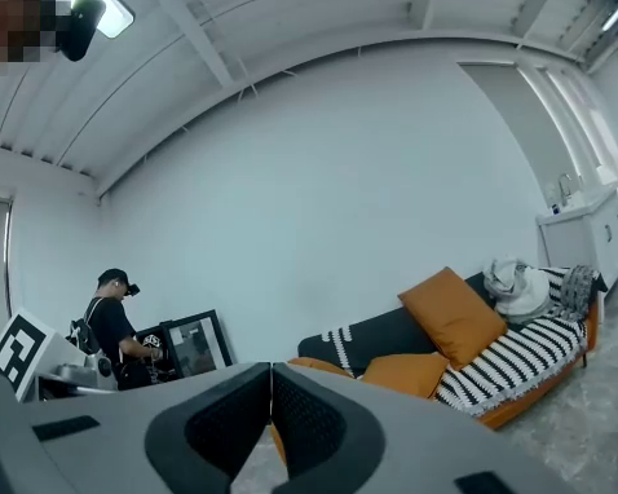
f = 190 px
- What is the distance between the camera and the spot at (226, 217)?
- about 134 cm
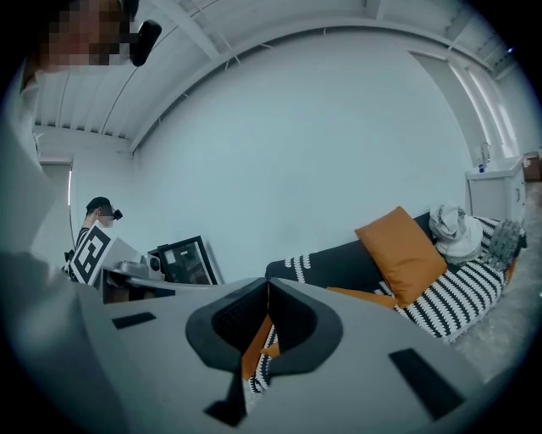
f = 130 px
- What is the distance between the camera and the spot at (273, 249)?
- about 93 cm
